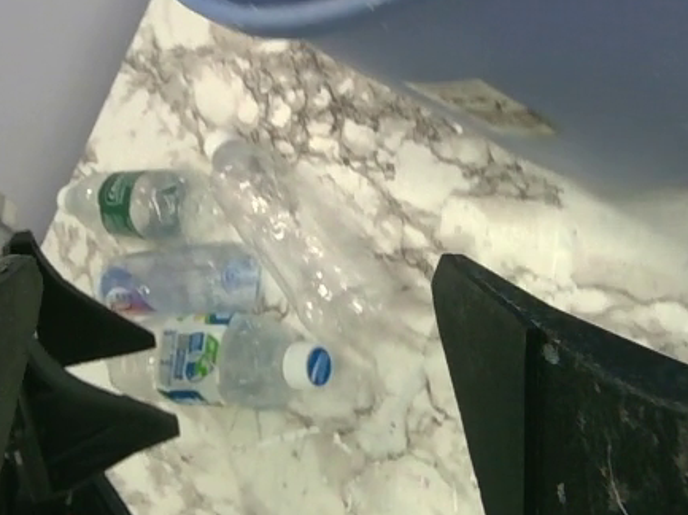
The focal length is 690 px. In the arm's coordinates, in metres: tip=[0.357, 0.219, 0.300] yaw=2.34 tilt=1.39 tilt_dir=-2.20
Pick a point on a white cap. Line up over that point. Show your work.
White cap: pixel (307, 363)
Going straight down, the gripper lands at: (651, 396)
Error right in the picture ≈ -0.184 m
Error up in the picture ≈ 0.038 m
Picture right, in the arm's axes = (cos(yaw), sin(yaw)) = (cos(2.34), sin(2.34)) = (-0.696, 0.718)
Picture up, in the arm's axes = (-sin(yaw), cos(yaw)) = (-0.718, -0.696)
Move = error right * picture right + error up * picture up = -0.184 * (-0.696, 0.718) + 0.038 * (-0.718, -0.696) = (0.101, -0.159) m
Target = tip + move = (0.357, 0.219) + (0.101, -0.159) = (0.458, 0.060) m
Distance to move = sqrt(0.101^2 + (-0.159)^2) = 0.188 m
Already lined up (within 0.02 m)? 0.188 >= 0.02, so no
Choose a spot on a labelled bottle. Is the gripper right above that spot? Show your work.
Labelled bottle: pixel (148, 204)
Going straight down, the gripper lands at: (651, 396)
Error right in the picture ≈ -0.336 m
Error up in the picture ≈ 0.189 m
Picture right, in the arm's axes = (cos(yaw), sin(yaw)) = (cos(2.34), sin(2.34)) = (-0.696, 0.718)
Picture up, in the arm's axes = (-sin(yaw), cos(yaw)) = (-0.718, -0.696)
Move = error right * picture right + error up * picture up = -0.336 * (-0.696, 0.718) + 0.189 * (-0.718, -0.696) = (0.098, -0.373) m
Target = tip + move = (0.357, 0.219) + (0.098, -0.373) = (0.455, -0.154) m
Distance to move = sqrt(0.098^2 + (-0.373)^2) = 0.386 m
Lined up (within 0.02 m)? 0.386 >= 0.02, so no
